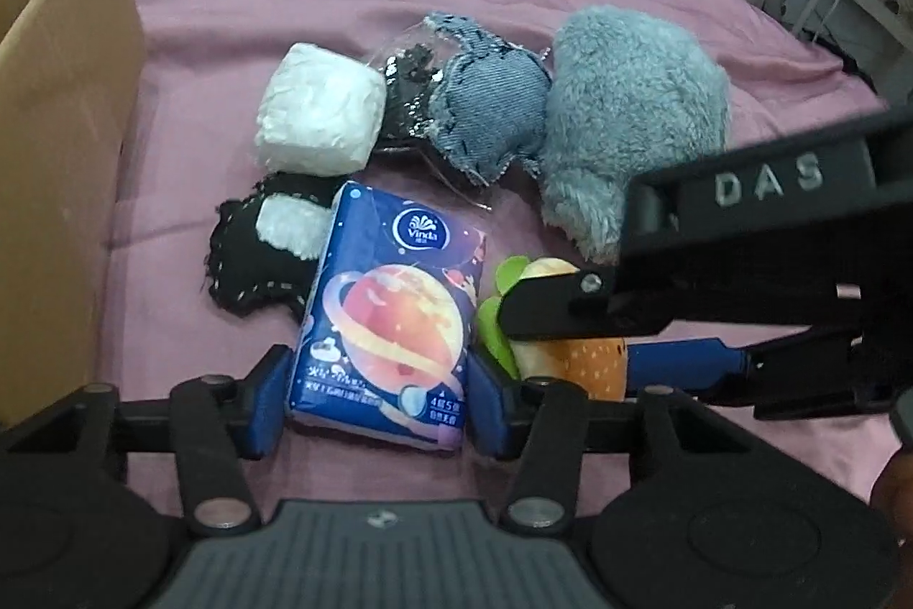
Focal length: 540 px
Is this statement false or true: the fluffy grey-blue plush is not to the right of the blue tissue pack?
false
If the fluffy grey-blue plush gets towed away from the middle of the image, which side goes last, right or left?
left
